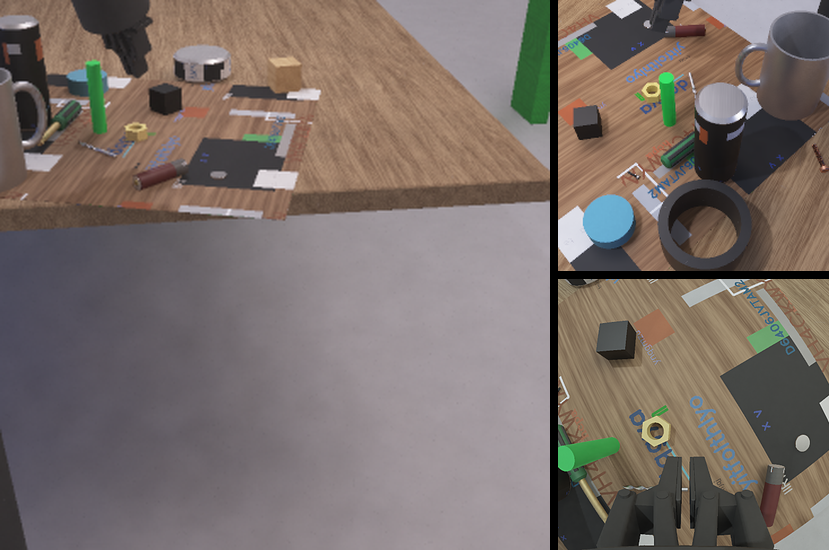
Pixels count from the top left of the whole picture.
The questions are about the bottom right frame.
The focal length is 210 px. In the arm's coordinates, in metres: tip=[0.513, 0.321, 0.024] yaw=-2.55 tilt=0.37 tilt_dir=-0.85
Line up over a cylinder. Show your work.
Cylinder: at (585, 453)
Spot straight below the gripper: (690, 448)
Offset right in the image ≈ -0.075 m
Offset up in the image ≈ 0.003 m
Image right, in the arm's axes = (cos(yaw), sin(yaw)) = (cos(-2.55), sin(-2.55)) = (-0.830, -0.558)
Image up, in the arm's axes = (-sin(yaw), cos(yaw)) = (0.558, -0.830)
Move = offset right × image right + offset up × image up = -0.075 × (-0.830, -0.558) + 0.003 × (0.558, -0.830) = (0.064, 0.039) m
Goal = tip + move = (0.513, 0.321) + (0.064, 0.039) = (0.577, 0.360) m
Distance to move = √(0.064² + 0.039²) = 0.075 m
Lined up before the move (within 0.02 m)? 0.075 ≥ 0.02, so no
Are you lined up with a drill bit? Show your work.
Drill bit: at (642, 487)
Spot straight below the gripper: (690, 448)
Offset right in the image ≈ -0.049 m
Offset up in the image ≈ -0.043 m
Image right, in the arm's axes = (cos(yaw), sin(yaw)) = (cos(-2.55), sin(-2.55)) = (-0.830, -0.558)
Image up, in the arm's axes = (-sin(yaw), cos(yaw)) = (0.558, -0.830)
Move = offset right × image right + offset up × image up = -0.049 × (-0.830, -0.558) + (-0.043) × (0.558, -0.830) = (0.017, 0.063) m
Goal = tip + move = (0.513, 0.321) + (0.017, 0.063) = (0.530, 0.384) m
Distance to move = √(0.017² + 0.063²) = 0.065 m
Lined up (within 0.02 m)? 0.065 ≥ 0.02, so no
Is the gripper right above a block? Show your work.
Block: at (616, 341)
Spot straight below the gripper: (690, 448)
Offset right in the image ≈ -0.071 m
Offset up in the image ≈ 0.103 m
Image right, in the arm's axes = (cos(yaw), sin(yaw)) = (cos(-2.55), sin(-2.55)) = (-0.830, -0.558)
Image up, in the arm's axes = (-sin(yaw), cos(yaw)) = (0.558, -0.830)
Move = offset right × image right + offset up × image up = -0.071 × (-0.830, -0.558) + 0.103 × (0.558, -0.830) = (0.116, -0.046) m
Goal = tip + move = (0.513, 0.321) + (0.116, -0.046) = (0.629, 0.275) m
Distance to move = √(0.116² + (-0.046)²) = 0.125 m
Lined up (within 0.02 m)? 0.125 ≥ 0.02, so no
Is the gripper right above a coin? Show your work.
Coin: at (801, 442)
Spot straight below the gripper: (690, 448)
Offset right in the image ≈ 0.120 m
Offset up in the image ≈ 0.004 m
Image right, in the arm's axes = (cos(yaw), sin(yaw)) = (cos(-2.55), sin(-2.55)) = (-0.830, -0.558)
Image up, in the arm's axes = (-sin(yaw), cos(yaw)) = (0.558, -0.830)
Move = offset right × image right + offset up × image up = 0.120 × (-0.830, -0.558) + 0.004 × (0.558, -0.830) = (-0.097, -0.070) m
Goal = tip + move = (0.513, 0.321) + (-0.097, -0.070) = (0.416, 0.251) m
Distance to move = √((-0.097)² + (-0.070)²) = 0.120 m
Lined up (within 0.02 m)? 0.120 ≥ 0.02, so no
